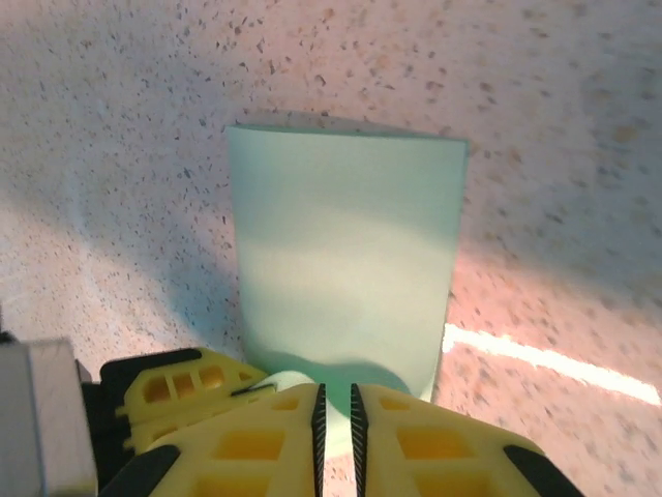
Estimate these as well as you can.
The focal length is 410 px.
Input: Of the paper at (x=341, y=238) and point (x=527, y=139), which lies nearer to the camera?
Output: Point (x=527, y=139).
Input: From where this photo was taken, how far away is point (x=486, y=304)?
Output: 12.3 cm.
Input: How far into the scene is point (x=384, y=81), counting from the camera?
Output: 12.2 cm.
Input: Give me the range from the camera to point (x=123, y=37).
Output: 18.6 cm.
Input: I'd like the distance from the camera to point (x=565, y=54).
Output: 9.5 cm.
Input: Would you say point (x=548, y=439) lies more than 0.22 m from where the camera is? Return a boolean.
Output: False
